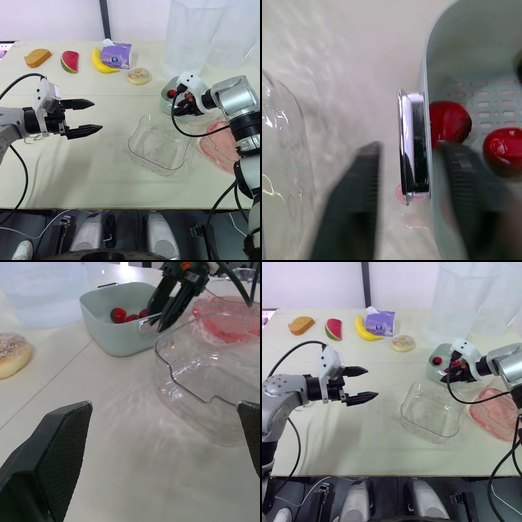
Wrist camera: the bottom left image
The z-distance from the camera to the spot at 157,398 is 0.283 m.
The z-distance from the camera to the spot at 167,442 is 0.239 m.
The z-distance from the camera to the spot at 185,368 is 0.319 m.
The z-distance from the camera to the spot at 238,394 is 0.284 m.
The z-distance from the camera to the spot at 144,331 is 0.323 m.
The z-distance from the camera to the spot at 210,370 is 0.319 m.
